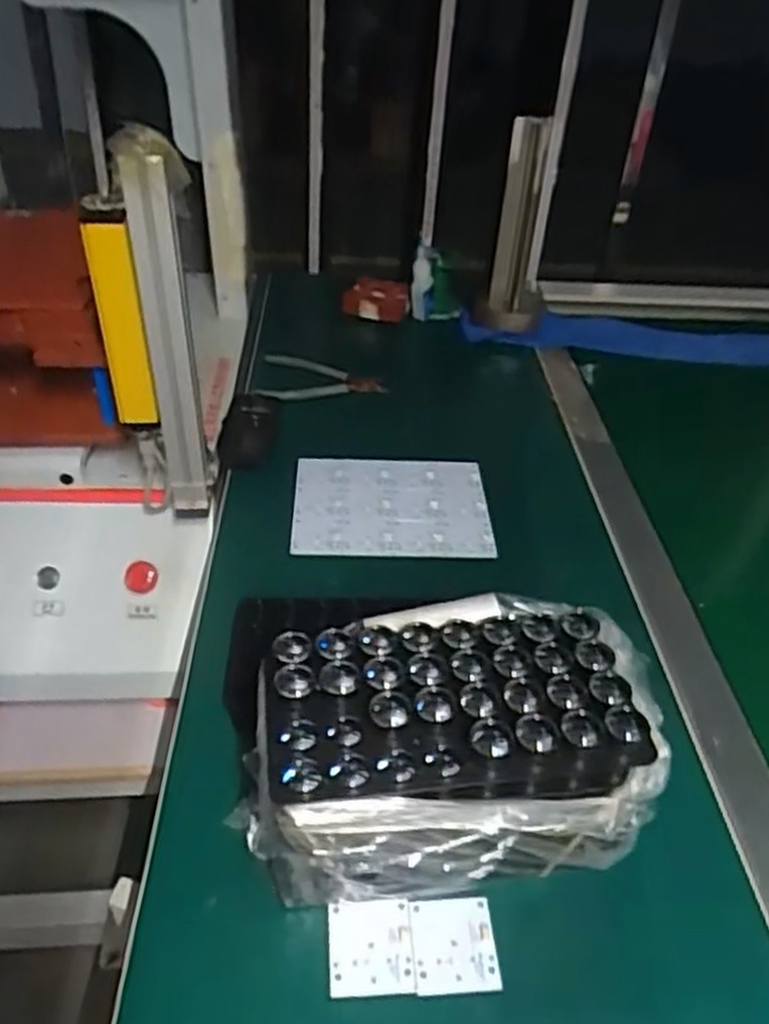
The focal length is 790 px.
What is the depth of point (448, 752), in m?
0.392
